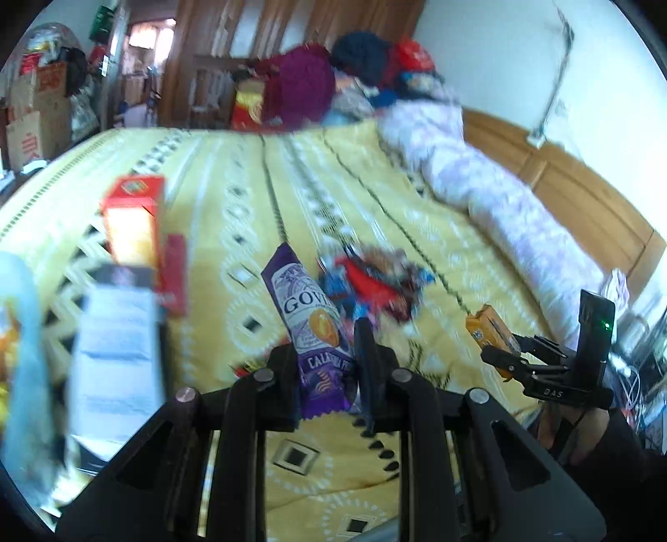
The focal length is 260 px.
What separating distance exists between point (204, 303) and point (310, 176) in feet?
1.98

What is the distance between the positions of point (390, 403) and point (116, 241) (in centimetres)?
33.5

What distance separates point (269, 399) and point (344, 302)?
0.32 meters

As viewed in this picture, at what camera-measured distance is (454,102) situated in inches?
48.50

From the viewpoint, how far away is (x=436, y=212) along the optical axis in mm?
781

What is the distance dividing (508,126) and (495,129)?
0.280 ft

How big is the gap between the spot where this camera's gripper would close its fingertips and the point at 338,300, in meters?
0.26

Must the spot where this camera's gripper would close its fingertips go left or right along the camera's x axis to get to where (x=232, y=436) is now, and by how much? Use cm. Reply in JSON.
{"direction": "left", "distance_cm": 2.4}

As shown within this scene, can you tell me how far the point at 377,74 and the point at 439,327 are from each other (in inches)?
64.17

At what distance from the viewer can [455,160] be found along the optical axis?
0.84 meters

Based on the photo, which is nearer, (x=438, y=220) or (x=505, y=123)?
(x=438, y=220)

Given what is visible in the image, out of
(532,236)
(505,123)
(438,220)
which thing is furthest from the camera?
(505,123)

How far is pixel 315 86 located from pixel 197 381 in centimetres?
166.3

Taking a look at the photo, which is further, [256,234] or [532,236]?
[532,236]

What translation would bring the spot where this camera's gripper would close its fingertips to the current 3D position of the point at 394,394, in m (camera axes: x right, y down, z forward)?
(0.021, 0.006, -0.059)

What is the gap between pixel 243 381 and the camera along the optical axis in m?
0.07

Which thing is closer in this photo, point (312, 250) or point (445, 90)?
point (312, 250)

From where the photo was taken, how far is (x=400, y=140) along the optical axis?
102.1 cm

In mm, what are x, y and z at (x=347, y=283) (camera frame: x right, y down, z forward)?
(28, 31, 418)

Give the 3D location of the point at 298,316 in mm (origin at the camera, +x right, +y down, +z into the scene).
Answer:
(-12, 20, 96)

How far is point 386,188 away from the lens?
2.890ft

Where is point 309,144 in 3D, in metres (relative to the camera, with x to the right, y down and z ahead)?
(-0.101, -0.586, 1.144)

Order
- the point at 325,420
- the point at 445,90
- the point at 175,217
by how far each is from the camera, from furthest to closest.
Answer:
1. the point at 445,90
2. the point at 175,217
3. the point at 325,420

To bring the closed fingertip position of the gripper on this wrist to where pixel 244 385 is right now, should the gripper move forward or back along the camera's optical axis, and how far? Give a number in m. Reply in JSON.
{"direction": "back", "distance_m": 0.060}

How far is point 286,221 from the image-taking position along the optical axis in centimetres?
56.6

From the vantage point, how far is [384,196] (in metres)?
0.81

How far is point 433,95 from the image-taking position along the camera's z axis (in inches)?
49.68
